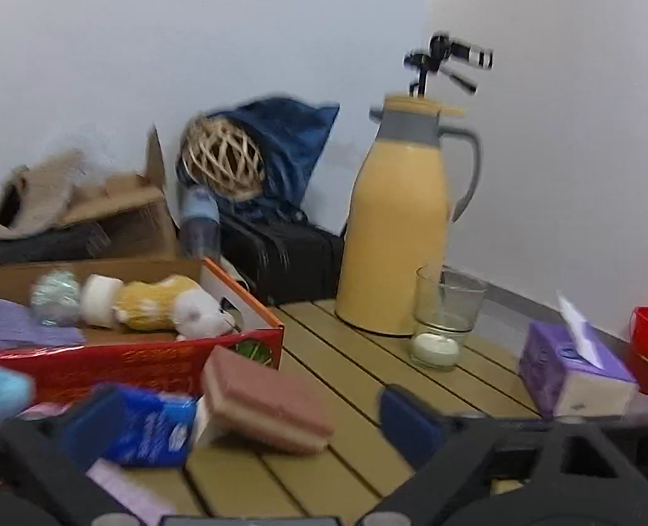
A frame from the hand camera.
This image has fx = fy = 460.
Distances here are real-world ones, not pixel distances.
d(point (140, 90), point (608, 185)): 195.1 cm
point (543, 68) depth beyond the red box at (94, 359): 169.1 cm
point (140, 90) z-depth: 98.9 cm
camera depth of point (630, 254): 177.2 cm
